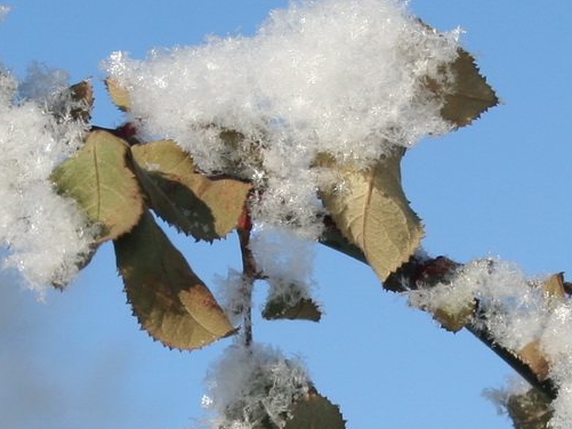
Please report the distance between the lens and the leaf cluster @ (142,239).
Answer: 26.5 centimetres.
